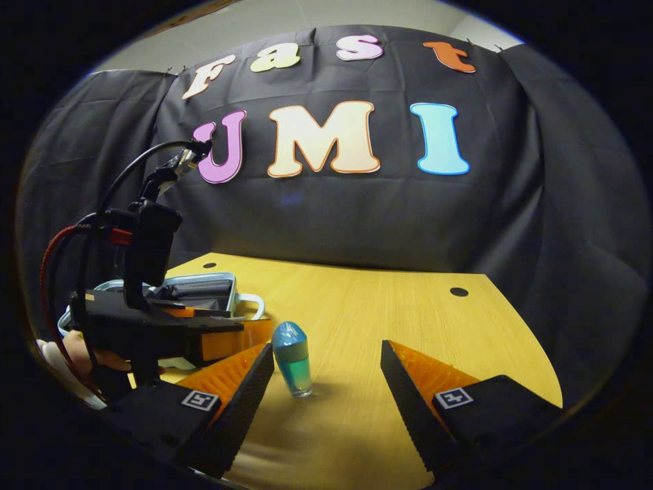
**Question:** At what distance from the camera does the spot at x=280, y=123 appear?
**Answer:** 660 millimetres.

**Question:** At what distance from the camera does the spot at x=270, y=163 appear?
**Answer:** 695 millimetres.

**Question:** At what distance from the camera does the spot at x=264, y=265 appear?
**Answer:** 744 millimetres.

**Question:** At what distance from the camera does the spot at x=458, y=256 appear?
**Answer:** 641 millimetres.

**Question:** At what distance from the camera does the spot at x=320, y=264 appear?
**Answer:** 753 millimetres.

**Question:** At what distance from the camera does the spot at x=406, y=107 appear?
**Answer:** 575 millimetres.

